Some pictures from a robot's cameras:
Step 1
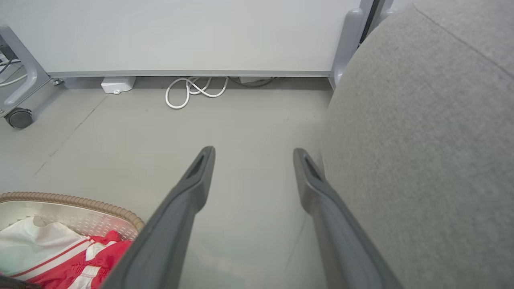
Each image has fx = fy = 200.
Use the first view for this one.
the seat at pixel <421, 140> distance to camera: 0.125 meters
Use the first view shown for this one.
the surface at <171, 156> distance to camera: 0.485 meters
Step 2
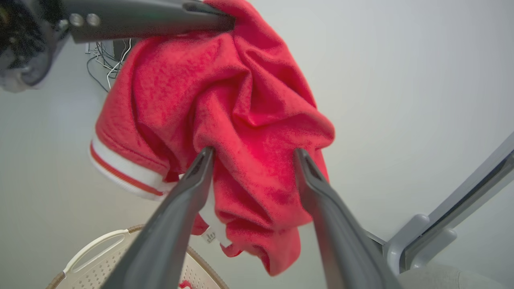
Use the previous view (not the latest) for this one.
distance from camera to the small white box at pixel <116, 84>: 0.646 meters
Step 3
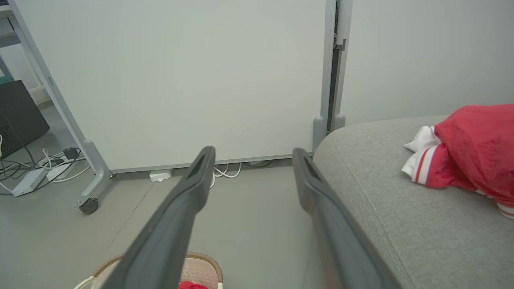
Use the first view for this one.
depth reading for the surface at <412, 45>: 0.157 meters
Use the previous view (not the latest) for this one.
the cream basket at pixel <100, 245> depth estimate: 0.357 meters
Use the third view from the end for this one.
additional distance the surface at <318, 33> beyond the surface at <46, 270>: 0.230 meters
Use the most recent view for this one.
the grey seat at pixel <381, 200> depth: 0.262 meters
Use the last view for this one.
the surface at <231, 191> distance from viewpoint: 0.796 meters
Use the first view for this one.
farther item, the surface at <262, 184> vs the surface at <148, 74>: The surface at <148, 74>
